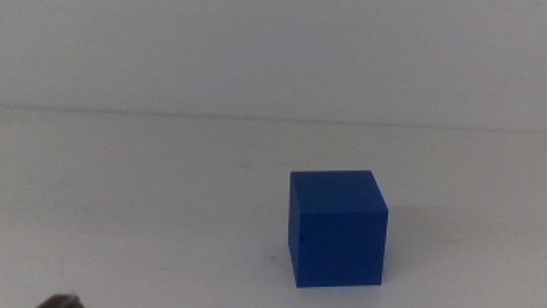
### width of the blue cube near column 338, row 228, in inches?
2.2 in

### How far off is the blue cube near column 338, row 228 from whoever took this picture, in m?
0.413 m

